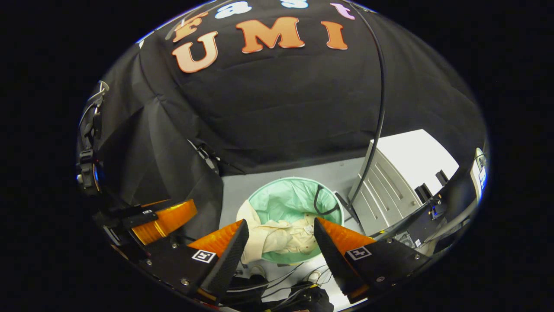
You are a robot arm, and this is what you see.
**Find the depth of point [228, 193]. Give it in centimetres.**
Approximately 113.4 cm.

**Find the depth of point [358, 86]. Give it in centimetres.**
Approximately 71.2 cm.

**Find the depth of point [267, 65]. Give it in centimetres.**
Approximately 61.7 cm.

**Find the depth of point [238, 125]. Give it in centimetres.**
Approximately 89.7 cm.

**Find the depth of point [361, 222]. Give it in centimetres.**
Approximately 66.8 cm.

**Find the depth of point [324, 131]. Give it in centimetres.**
Approximately 95.5 cm.

